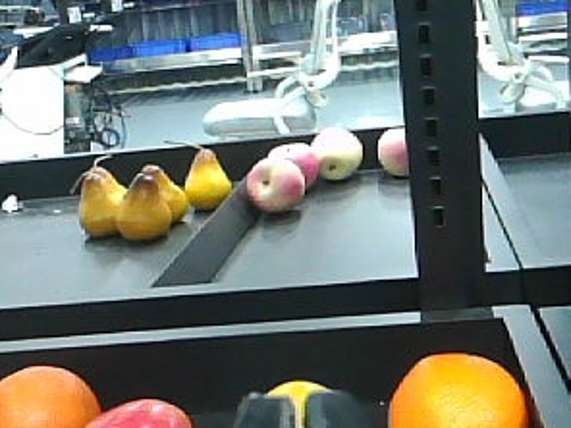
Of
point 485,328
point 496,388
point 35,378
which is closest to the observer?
point 496,388

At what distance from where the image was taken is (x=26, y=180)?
1583 millimetres

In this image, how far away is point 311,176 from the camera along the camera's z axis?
1431mm

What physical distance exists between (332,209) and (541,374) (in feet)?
2.338

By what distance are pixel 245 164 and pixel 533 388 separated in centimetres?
93.4

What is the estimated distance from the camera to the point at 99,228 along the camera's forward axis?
132.8cm

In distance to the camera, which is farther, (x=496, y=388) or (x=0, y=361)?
(x=0, y=361)

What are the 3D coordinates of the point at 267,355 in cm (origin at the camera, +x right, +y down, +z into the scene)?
(-1.5, 11.7, 78.7)

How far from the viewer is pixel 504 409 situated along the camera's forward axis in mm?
614

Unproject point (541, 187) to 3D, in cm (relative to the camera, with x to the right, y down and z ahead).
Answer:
(35.6, -3.6, 133.5)

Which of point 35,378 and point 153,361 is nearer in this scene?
point 35,378

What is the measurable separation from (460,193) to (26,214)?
3.040ft

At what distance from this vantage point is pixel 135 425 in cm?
60.4

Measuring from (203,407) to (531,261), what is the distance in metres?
0.315

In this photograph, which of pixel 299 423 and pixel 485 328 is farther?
pixel 485 328

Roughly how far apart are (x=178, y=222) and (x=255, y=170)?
13.6 centimetres

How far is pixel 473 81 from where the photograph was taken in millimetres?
755

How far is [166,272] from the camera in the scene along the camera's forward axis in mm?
1041

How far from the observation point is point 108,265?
1225 millimetres

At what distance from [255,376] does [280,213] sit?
0.579 metres

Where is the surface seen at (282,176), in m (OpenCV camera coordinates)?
(-0.003, -0.052, 1.322)

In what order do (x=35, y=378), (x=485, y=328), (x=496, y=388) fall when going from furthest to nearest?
(x=485, y=328) > (x=35, y=378) > (x=496, y=388)

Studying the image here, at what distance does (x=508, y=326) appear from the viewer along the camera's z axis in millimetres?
737
